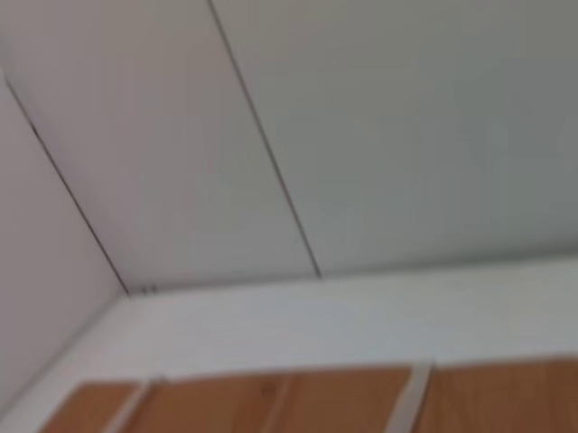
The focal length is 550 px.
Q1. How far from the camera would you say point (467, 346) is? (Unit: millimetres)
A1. 588 millimetres

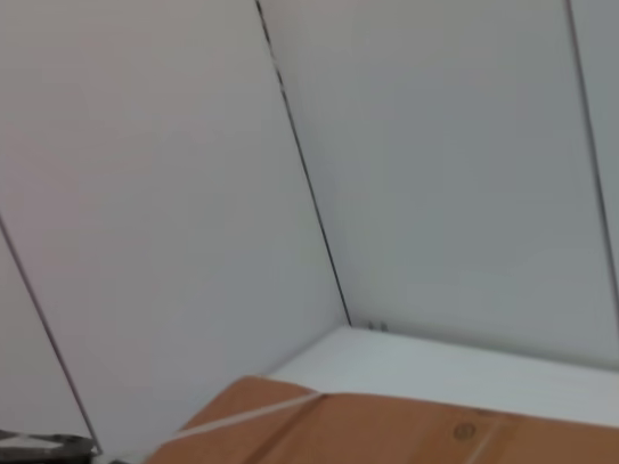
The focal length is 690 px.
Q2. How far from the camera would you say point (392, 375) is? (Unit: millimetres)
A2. 868 millimetres

